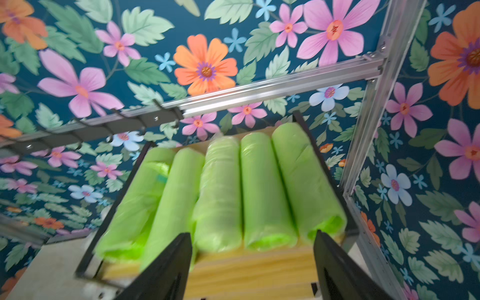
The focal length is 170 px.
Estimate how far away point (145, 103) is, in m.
0.362
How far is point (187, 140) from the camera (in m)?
0.444
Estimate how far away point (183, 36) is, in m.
0.288
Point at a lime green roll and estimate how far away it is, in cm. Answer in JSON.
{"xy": [217, 211], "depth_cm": 17.3}
